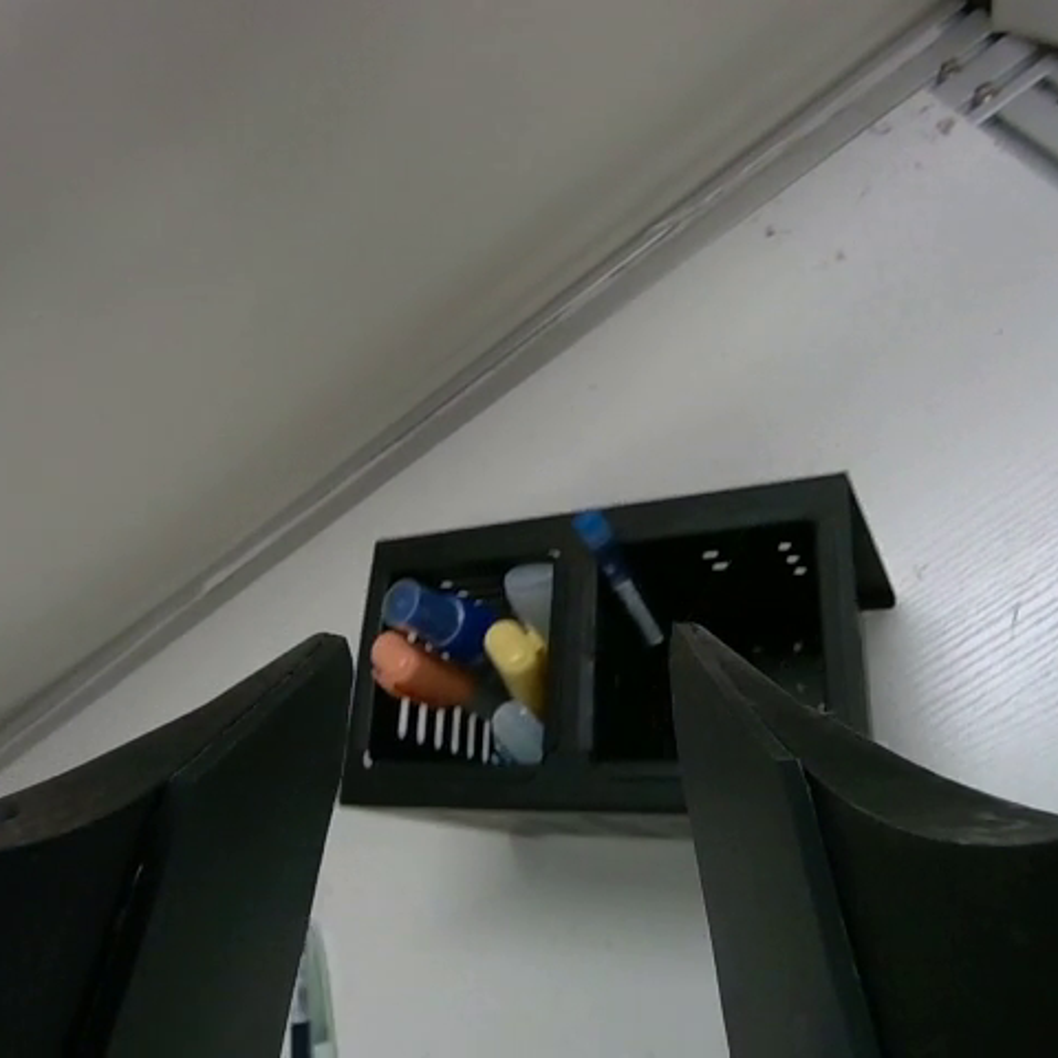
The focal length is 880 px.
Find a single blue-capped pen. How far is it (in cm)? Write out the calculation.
Location: (613, 578)
Opposite edges: (584, 512), (660, 644)
Size in pixels = √((660 − 584)² + (644 − 512)²) = 152 px
Physical size ≈ 5.7 cm
Distance from the camera = focal length × physical size ÷ size in pixels = 880 × 5.7 ÷ 152 = 33.0 cm
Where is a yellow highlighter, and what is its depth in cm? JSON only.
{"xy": [519, 657], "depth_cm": 29.9}
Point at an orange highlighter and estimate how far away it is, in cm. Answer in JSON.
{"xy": [422, 668], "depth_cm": 31.8}
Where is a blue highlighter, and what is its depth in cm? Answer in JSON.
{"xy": [437, 613], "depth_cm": 31.0}
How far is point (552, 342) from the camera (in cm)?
53.3
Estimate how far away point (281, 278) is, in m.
0.463
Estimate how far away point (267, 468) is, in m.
0.568
